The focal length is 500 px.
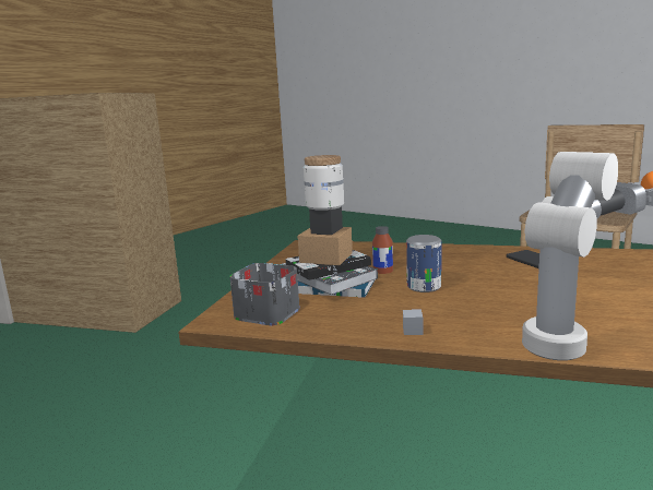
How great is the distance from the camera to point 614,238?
2.064 metres

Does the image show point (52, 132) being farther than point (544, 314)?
Yes

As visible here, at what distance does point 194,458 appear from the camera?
60.10 inches

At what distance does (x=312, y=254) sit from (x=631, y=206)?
68.1 cm

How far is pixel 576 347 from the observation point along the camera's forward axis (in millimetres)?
760

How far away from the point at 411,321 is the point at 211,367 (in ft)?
4.498

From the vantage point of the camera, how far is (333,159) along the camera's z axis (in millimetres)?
1045

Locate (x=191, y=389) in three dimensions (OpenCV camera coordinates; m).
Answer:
(-0.500, 0.535, 1.901)

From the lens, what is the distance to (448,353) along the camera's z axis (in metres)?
0.813

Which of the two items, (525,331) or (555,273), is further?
(525,331)

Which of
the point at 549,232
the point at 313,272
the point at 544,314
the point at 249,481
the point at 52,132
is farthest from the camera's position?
the point at 52,132

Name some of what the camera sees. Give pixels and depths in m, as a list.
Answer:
- bin (264, 296): 0.938 m
- bottle (382, 251): 1.181 m
- box (325, 247): 1.079 m

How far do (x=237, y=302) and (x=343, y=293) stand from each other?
22.9 centimetres

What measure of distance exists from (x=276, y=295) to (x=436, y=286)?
349 millimetres

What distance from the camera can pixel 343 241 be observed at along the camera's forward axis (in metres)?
1.096

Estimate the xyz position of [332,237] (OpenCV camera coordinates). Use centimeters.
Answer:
(1.3, -1.6, 106.7)

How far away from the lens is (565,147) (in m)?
2.451

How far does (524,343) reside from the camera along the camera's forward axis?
31.75 inches
